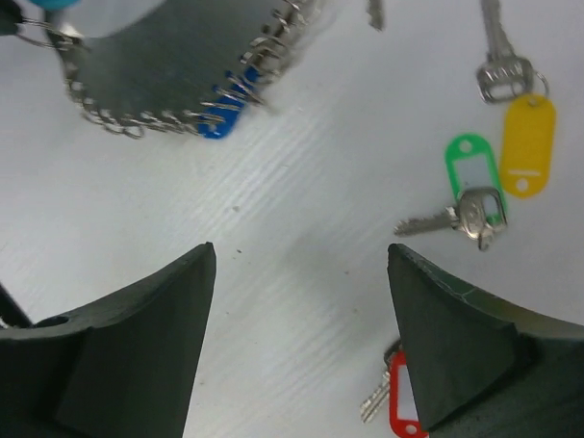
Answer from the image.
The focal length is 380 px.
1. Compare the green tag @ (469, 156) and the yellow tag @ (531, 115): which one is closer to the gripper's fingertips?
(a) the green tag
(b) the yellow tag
a
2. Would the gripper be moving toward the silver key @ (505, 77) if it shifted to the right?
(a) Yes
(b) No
a
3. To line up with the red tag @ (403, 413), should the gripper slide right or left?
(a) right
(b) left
a
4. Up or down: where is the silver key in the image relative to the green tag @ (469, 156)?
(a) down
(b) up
b
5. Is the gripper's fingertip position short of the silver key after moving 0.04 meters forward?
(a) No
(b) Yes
b
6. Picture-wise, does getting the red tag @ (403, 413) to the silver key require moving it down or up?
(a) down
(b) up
b
